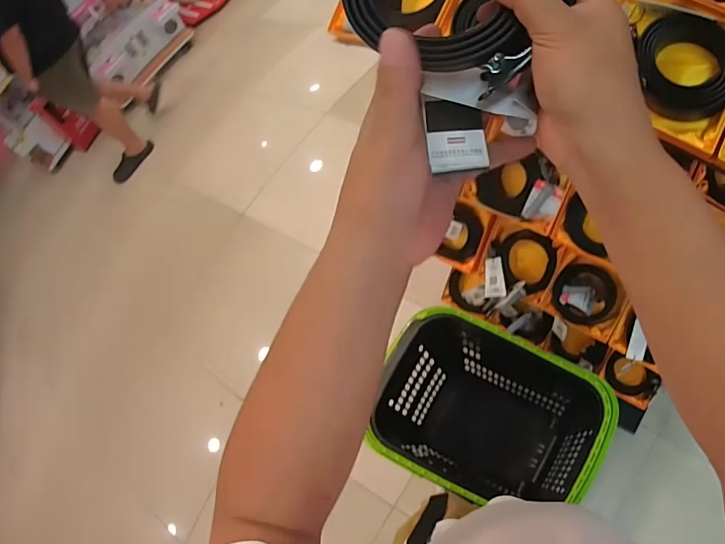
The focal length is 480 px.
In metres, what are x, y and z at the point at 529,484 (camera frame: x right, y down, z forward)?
(0.455, 0.591, 1.187)

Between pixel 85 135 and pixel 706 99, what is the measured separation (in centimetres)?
322.5

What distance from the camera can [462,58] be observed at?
0.755ft

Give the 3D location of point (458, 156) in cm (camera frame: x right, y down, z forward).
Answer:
(5.5, -7.1, 28.4)

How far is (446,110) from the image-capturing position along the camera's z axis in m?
0.294

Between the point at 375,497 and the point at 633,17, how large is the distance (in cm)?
138.6

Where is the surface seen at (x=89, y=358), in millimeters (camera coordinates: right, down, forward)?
(-1515, 370, 2293)

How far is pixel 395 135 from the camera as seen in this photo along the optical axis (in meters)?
0.236

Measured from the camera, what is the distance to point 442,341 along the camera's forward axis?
119.1 cm

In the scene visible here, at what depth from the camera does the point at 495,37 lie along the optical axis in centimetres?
22.5

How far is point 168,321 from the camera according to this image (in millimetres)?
1964

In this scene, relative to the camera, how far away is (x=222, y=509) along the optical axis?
29.9 cm

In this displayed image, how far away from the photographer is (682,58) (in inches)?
14.56

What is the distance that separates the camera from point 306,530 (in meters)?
0.302
